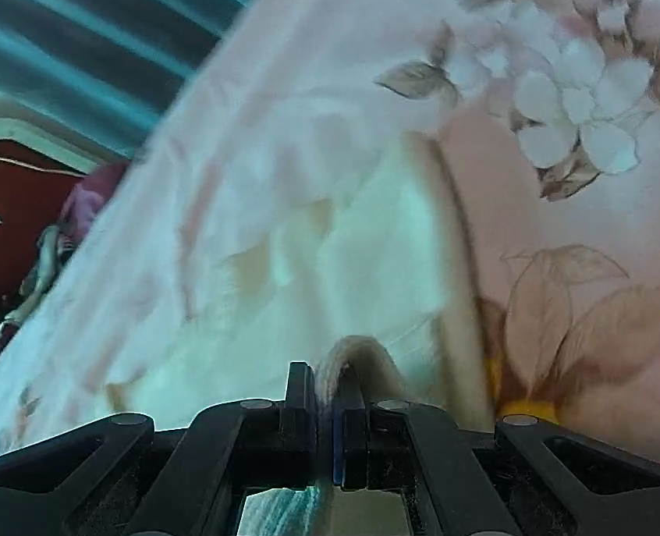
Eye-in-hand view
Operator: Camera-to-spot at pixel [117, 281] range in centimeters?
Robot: 46.9
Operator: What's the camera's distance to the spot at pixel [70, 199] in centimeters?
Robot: 174.6
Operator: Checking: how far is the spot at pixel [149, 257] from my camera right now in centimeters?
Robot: 43.4
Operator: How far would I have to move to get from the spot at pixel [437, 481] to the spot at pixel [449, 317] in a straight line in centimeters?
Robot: 13.8
